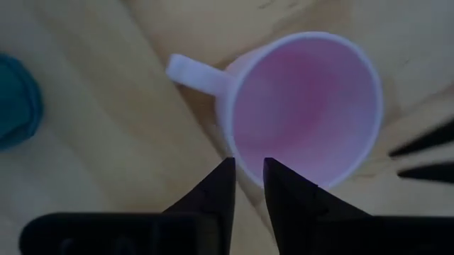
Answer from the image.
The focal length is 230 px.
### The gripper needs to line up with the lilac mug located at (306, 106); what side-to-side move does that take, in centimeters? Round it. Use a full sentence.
The lateral offset of the lilac mug located at (306, 106) from the gripper fingertips is 5 cm to the right.

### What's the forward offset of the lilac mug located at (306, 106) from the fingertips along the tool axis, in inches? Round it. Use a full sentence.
Only counting the approach direction, the lilac mug located at (306, 106) is forward of the fingertip plane by 3 in.

